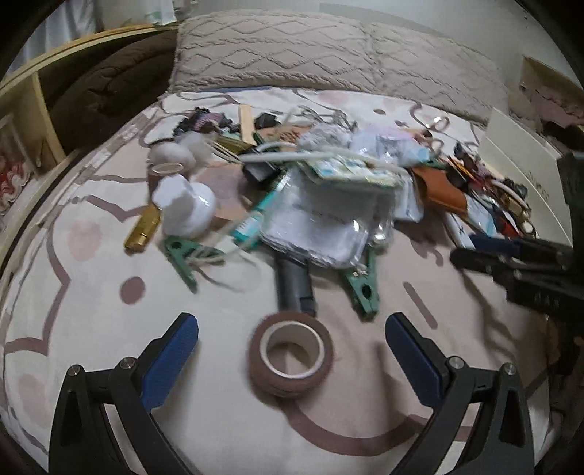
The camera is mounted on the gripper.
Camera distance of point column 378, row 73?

~519 mm

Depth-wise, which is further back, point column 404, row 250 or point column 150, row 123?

point column 150, row 123

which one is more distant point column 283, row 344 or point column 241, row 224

point column 241, row 224

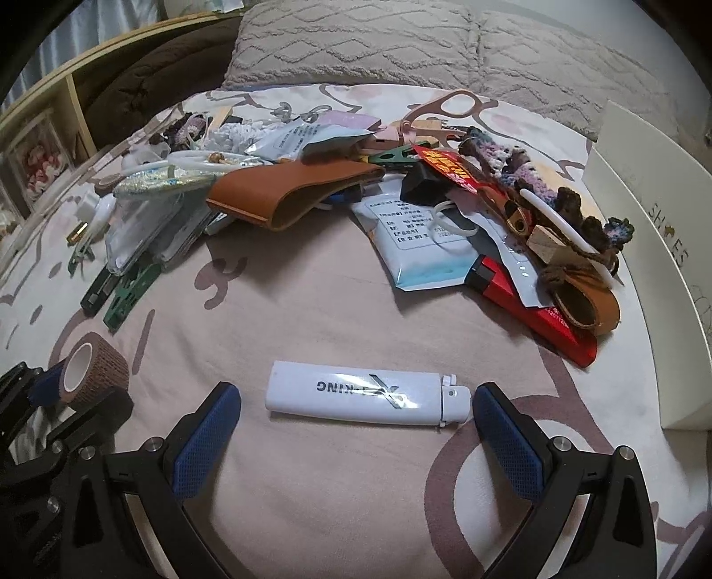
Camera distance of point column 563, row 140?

~253 mm

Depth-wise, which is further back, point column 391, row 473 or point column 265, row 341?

point column 265, row 341

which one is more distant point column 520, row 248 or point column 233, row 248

point column 233, row 248

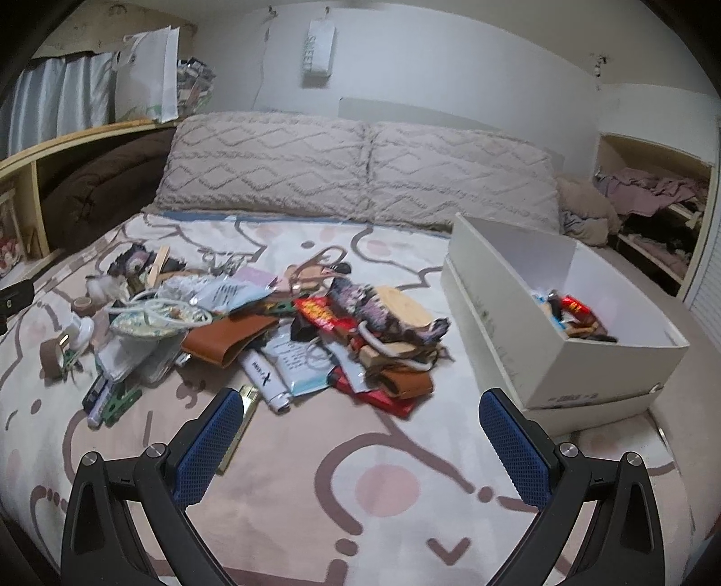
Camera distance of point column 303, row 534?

~131 mm

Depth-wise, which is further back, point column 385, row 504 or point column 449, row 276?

point column 449, row 276

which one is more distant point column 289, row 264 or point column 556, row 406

point column 289, row 264

